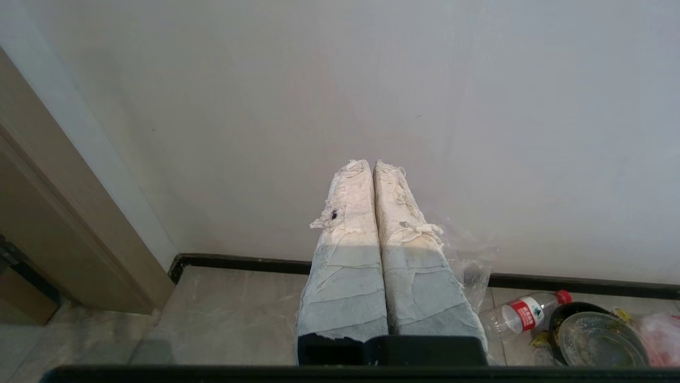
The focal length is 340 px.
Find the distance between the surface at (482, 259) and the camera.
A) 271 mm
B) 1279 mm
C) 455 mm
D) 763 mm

D

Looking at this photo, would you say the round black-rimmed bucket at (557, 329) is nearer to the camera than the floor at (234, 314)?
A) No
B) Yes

B

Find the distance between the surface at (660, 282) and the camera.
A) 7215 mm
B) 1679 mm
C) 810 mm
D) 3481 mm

C

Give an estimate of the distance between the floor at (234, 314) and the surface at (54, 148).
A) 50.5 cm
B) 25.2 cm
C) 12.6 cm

A

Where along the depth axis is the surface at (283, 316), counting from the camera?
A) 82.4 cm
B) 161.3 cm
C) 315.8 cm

A

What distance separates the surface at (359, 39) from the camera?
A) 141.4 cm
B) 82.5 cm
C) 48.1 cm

C

